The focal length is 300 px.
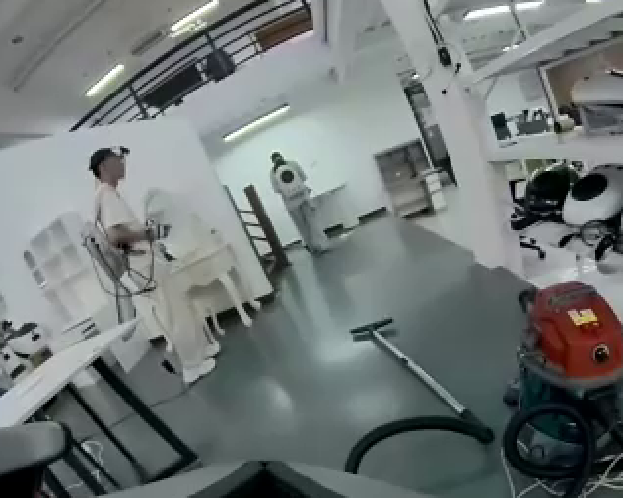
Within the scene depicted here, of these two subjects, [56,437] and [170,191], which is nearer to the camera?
[56,437]

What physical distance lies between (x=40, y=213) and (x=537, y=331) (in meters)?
4.074

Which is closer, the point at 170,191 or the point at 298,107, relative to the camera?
the point at 170,191

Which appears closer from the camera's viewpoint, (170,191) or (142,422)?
(142,422)

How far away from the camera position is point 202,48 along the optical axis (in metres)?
3.864

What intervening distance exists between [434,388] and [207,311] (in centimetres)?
223.0

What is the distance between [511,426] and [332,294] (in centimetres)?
201.2

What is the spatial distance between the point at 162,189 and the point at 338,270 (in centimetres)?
194.6

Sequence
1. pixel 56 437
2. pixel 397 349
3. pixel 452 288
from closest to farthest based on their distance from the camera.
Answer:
pixel 56 437
pixel 397 349
pixel 452 288

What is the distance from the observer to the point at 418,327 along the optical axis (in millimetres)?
1602

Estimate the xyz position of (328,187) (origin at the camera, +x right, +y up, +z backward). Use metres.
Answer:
(0.288, 1.030, -5.118)

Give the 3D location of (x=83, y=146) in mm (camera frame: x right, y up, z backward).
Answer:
(-2256, 1160, -2541)

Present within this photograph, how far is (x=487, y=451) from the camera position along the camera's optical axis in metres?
0.762

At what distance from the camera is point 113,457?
1270mm

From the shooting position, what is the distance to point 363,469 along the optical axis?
866 millimetres

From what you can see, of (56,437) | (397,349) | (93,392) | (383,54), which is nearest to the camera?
(56,437)

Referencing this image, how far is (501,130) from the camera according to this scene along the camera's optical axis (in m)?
4.995

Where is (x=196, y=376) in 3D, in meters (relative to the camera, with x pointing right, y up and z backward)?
(-0.867, -0.958, -1.999)

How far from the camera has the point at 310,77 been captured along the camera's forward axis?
4587 mm

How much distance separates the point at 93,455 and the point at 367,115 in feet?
18.644

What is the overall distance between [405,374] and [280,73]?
4.418 metres

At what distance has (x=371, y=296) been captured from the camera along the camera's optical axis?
2240mm

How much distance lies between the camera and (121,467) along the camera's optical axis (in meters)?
1.167
